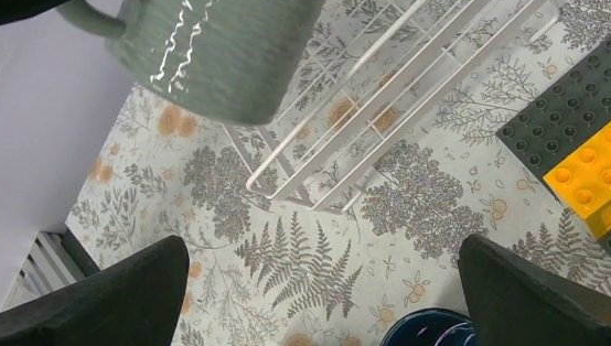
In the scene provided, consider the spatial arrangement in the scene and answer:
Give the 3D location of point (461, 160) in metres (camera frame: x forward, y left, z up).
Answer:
(0.403, -0.134, 0.011)

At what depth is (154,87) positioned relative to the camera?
0.779ft

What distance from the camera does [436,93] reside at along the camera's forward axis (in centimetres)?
41.7

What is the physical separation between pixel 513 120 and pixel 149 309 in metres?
0.340

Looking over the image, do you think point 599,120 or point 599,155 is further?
point 599,120

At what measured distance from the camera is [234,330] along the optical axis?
0.500 m

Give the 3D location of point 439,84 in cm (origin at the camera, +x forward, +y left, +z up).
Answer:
(42.7, -12.1, 8.0)

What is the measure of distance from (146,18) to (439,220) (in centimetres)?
27.9

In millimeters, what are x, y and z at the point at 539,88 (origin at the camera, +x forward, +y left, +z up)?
(379, -190, 68)

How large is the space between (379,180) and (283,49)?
0.733ft

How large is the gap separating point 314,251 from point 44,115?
48.4cm

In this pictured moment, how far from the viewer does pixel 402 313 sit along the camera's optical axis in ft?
1.311

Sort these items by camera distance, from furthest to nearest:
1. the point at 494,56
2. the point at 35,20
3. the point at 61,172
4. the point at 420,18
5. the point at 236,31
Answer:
the point at 61,172 > the point at 35,20 > the point at 420,18 > the point at 494,56 > the point at 236,31

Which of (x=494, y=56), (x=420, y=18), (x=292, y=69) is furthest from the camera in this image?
(x=420, y=18)

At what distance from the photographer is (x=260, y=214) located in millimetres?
517

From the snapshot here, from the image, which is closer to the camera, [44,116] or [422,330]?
[422,330]

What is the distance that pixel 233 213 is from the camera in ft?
1.779

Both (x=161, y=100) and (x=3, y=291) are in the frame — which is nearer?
(x=161, y=100)

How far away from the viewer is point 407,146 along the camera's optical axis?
1.427ft

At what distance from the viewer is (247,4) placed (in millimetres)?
228

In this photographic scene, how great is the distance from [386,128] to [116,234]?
0.414m

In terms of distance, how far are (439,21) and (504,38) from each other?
6.7cm

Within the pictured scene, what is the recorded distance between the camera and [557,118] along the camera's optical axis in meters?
0.356
